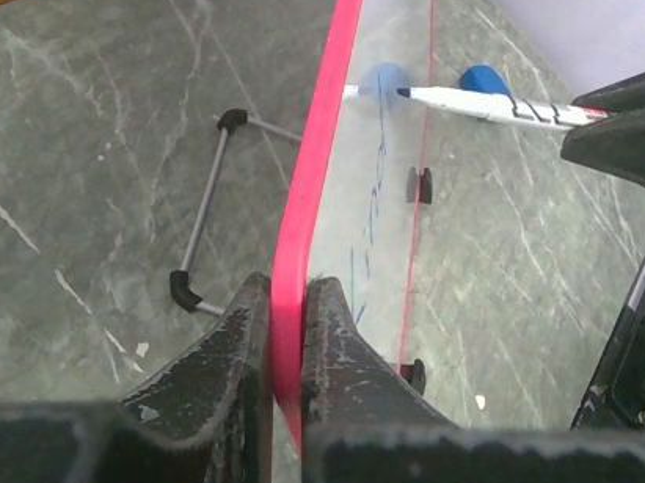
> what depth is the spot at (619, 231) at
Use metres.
0.687
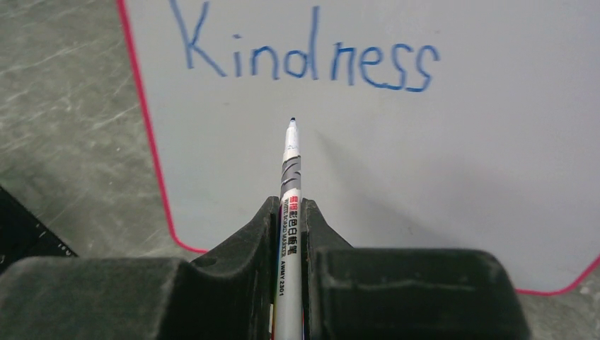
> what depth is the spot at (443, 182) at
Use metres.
0.253
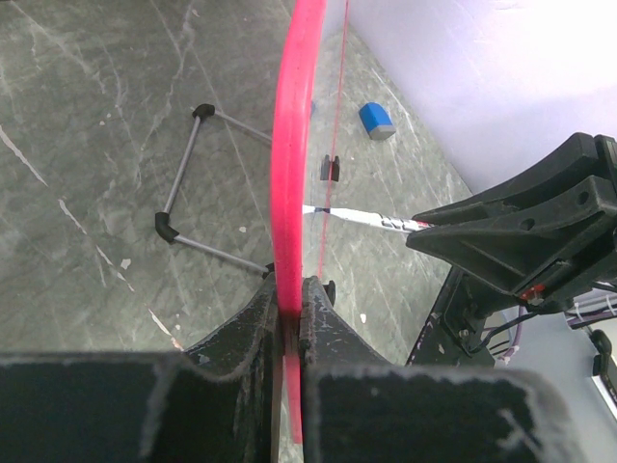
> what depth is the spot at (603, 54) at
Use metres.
0.612
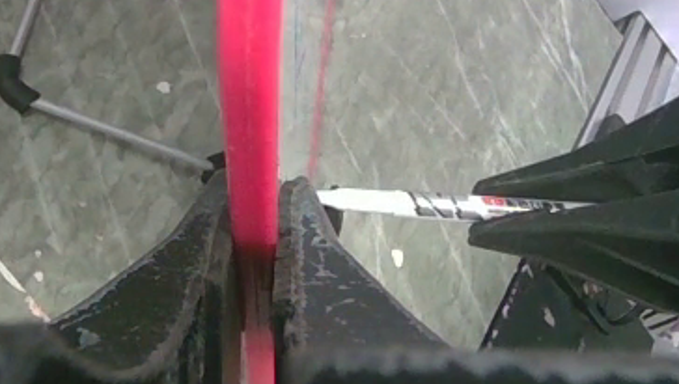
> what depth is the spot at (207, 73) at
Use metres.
0.398
